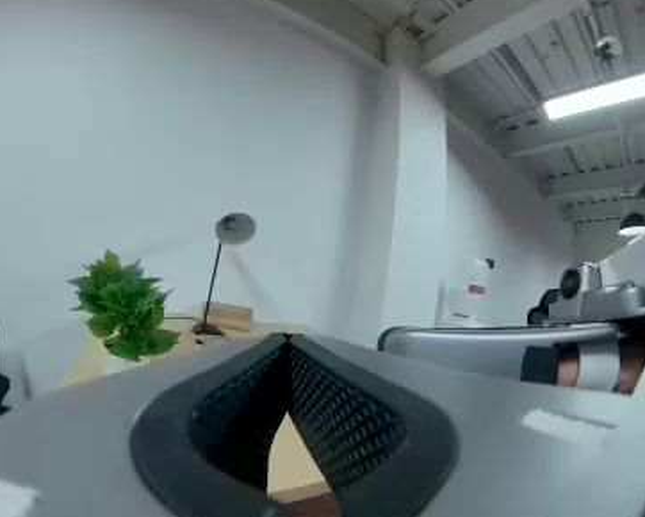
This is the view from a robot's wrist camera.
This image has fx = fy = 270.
In this picture, how far from the camera is pixel (x=464, y=52) in feet?

About 4 feet.

What depth does the camera see pixel (x=166, y=107) at in feet?

3 feet or so.

how far away is pixel (x=257, y=246) from the camera in this shot
[feet]

4 feet or so.

Based on this photo, what's the distance between pixel (x=405, y=104) and the plant at (x=125, y=305) in feet?

Straight line: 6 feet.

Find the difference in distance from the camera, pixel (x=289, y=279) versus the plant at (x=125, y=305). [feet]

It's 3 feet farther away.

